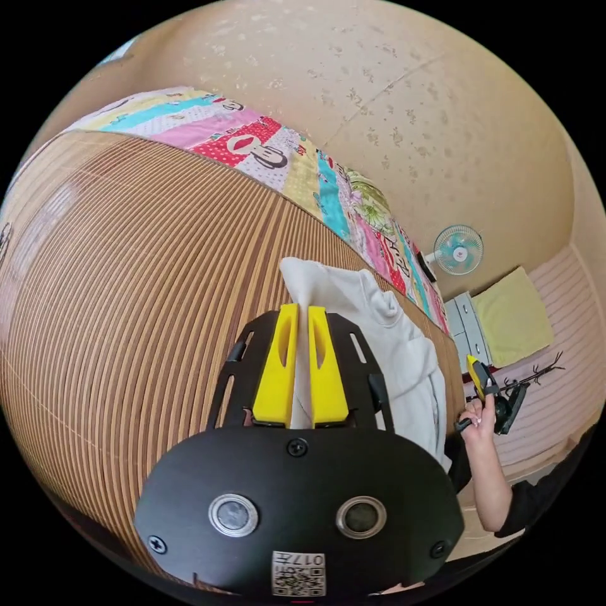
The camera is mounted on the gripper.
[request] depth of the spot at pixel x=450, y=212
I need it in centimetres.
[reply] 102.0 centimetres or so.
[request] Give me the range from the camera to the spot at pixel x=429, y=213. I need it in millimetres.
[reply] I'd estimate 1068 millimetres.
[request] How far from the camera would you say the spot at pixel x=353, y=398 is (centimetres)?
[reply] About 6.7 centimetres.
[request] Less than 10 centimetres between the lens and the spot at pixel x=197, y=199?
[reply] Nope.
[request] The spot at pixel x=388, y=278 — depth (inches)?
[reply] I'd estimate 23.3 inches.
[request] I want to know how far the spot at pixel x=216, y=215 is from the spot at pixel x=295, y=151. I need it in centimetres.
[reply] The distance is about 62.5 centimetres.
